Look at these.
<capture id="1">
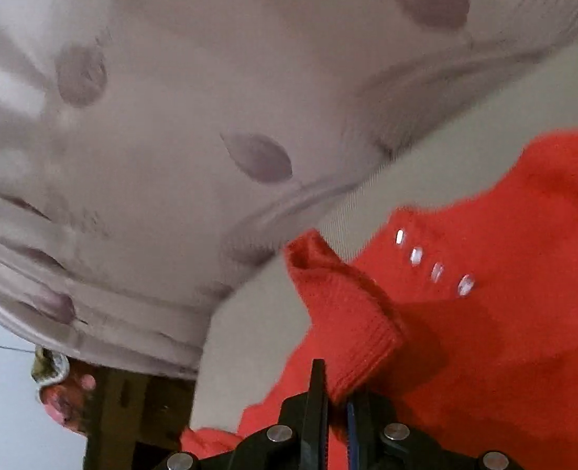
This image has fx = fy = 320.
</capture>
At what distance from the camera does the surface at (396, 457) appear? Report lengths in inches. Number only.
2.6

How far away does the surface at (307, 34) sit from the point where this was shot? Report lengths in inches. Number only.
7.4

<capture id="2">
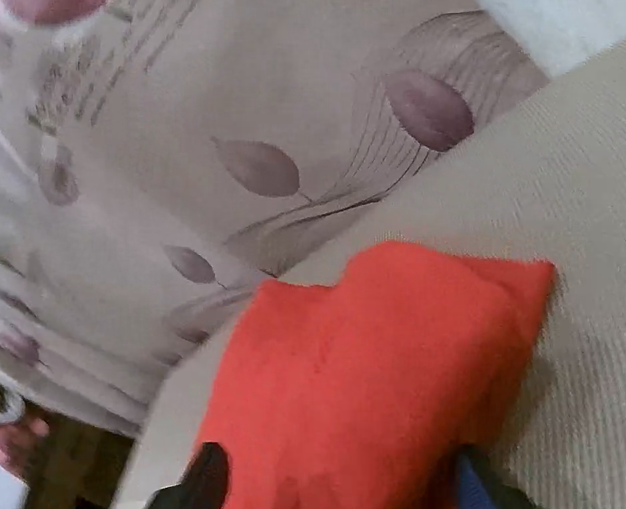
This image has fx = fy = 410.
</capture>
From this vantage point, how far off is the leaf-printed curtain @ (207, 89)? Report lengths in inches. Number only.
12.4

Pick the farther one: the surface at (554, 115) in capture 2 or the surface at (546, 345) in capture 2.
surface at (554, 115) in capture 2

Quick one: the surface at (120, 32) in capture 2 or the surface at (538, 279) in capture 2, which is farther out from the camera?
surface at (120, 32) in capture 2

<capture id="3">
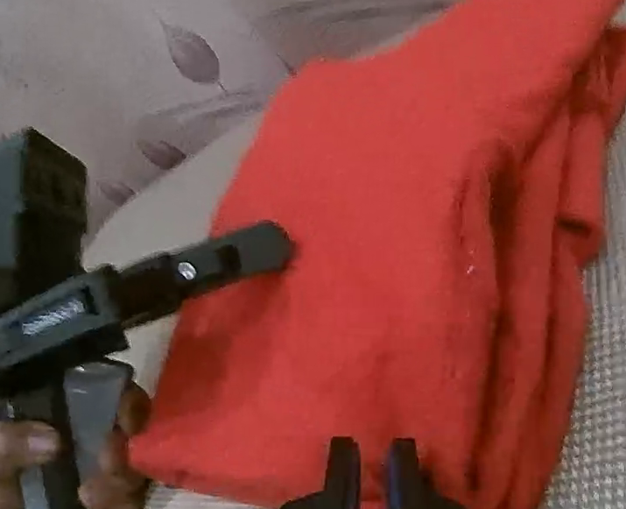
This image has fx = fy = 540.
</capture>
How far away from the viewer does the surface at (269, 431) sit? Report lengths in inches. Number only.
6.8

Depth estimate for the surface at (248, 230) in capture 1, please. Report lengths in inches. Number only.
16.2

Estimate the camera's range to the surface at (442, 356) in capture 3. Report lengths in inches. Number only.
5.2

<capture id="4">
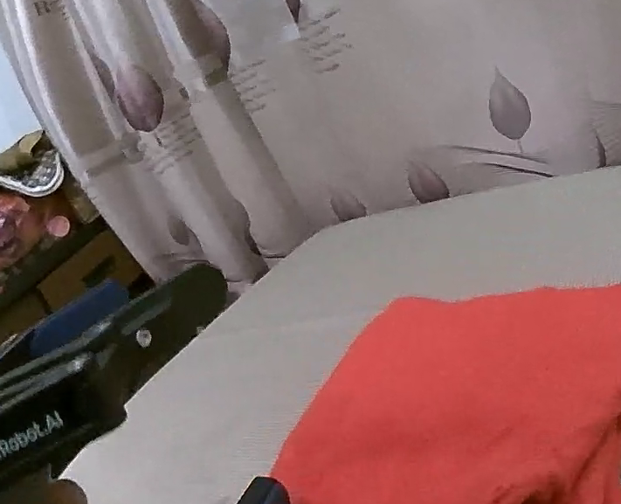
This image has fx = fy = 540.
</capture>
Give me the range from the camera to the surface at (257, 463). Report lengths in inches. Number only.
15.0

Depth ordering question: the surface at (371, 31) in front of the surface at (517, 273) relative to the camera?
No.

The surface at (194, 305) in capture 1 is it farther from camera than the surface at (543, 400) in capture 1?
Yes.

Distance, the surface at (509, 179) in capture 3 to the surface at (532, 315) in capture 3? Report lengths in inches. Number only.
1.7

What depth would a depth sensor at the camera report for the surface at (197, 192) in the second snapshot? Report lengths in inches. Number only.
15.4

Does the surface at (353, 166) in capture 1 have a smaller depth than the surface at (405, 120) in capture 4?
Yes.

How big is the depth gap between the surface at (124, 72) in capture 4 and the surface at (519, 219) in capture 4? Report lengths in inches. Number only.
16.4

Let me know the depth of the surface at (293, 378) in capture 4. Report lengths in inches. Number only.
18.6

